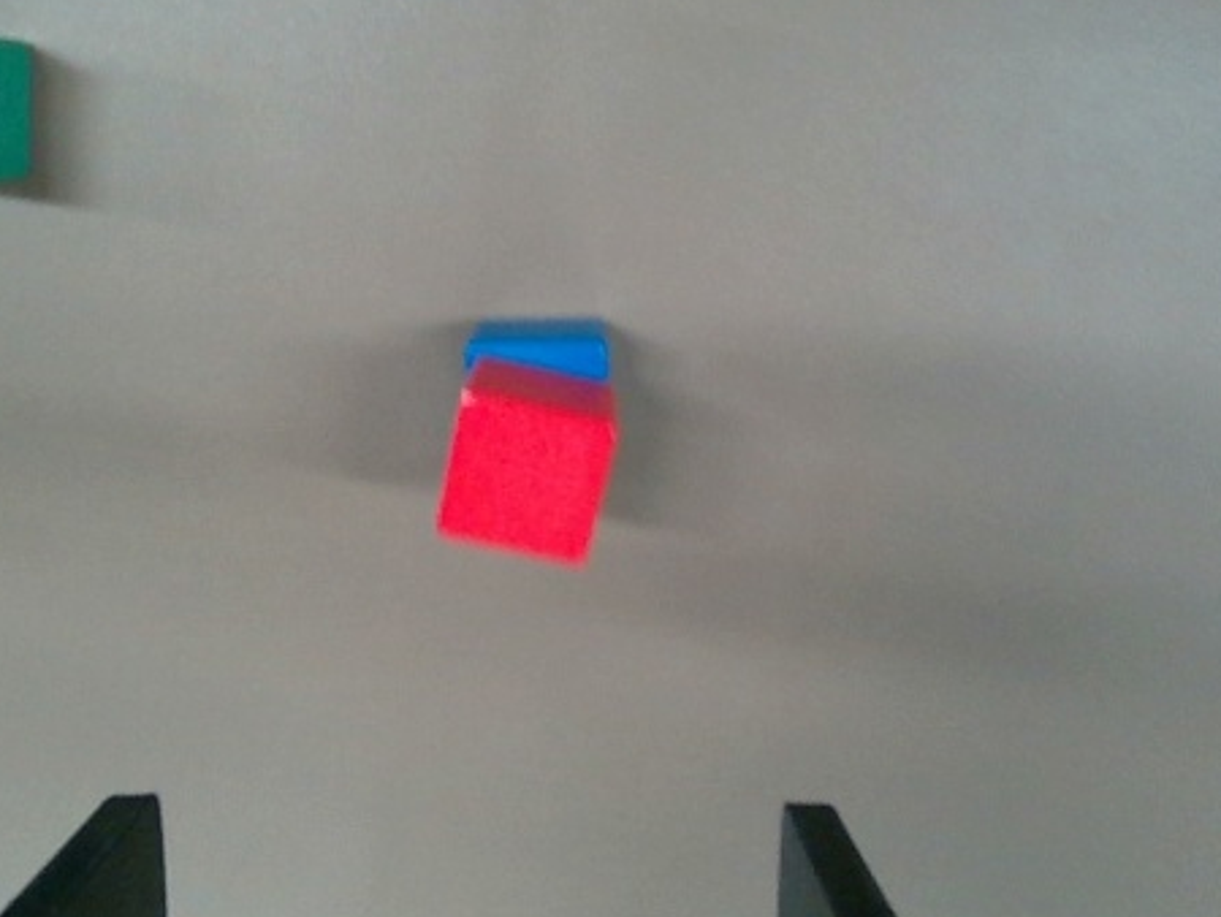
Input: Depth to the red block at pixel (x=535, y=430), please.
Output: 32.3 centimeters
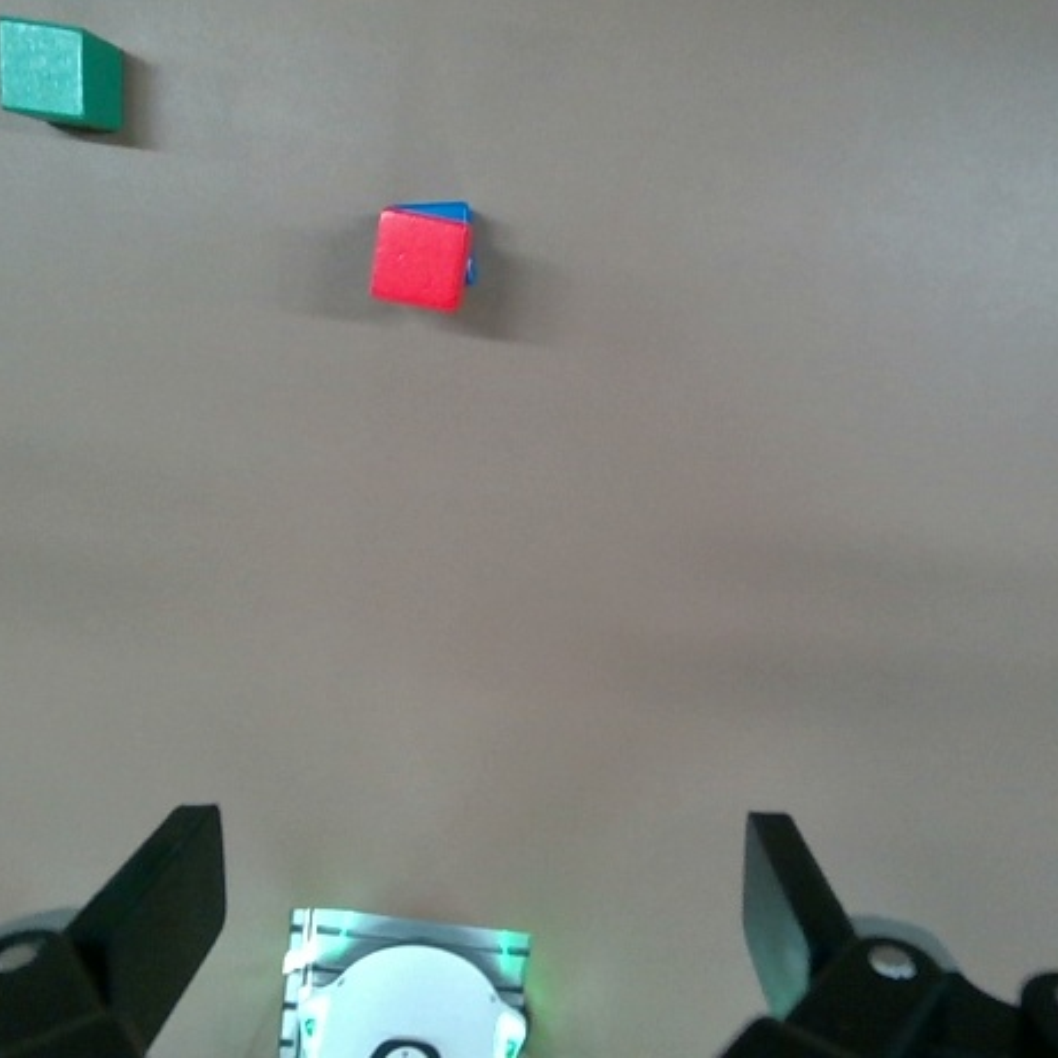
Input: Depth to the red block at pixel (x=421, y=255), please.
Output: 49.9 centimeters
